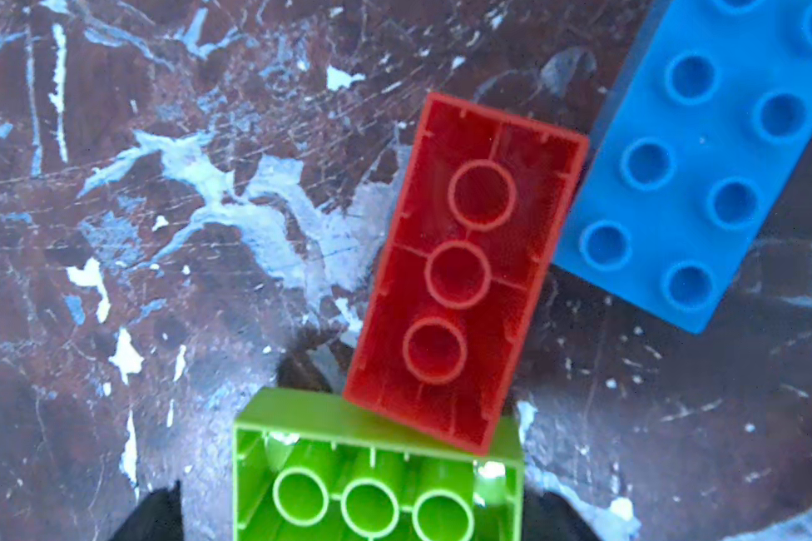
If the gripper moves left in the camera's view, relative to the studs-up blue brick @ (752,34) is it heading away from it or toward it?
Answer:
away from it
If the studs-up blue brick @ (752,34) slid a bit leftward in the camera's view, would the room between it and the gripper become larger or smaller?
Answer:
smaller
